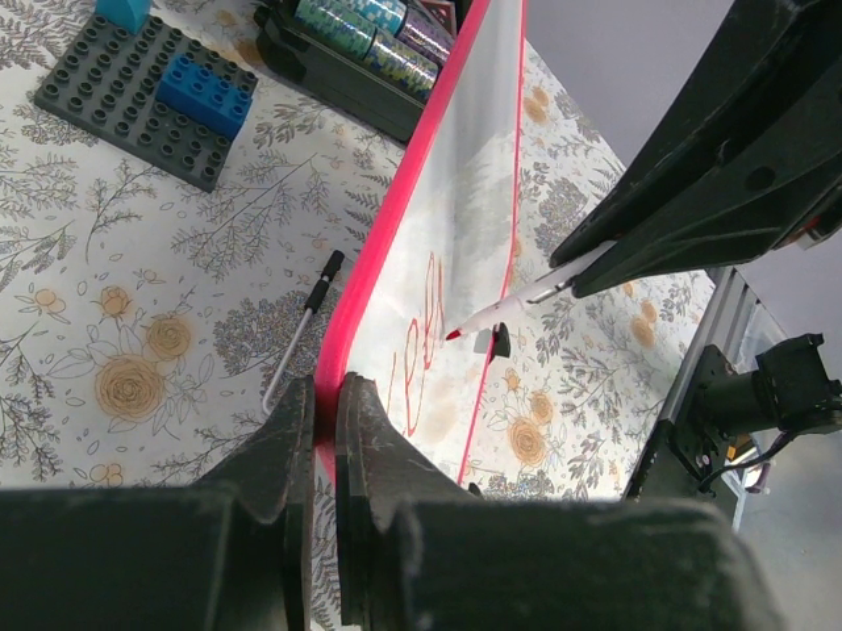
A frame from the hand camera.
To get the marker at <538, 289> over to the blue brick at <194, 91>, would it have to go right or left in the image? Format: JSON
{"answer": "left"}
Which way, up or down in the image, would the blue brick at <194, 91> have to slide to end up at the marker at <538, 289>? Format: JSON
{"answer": "down"}
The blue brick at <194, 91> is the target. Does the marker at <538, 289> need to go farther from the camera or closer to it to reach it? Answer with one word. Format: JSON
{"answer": "farther"}
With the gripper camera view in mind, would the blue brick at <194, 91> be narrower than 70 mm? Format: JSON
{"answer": true}
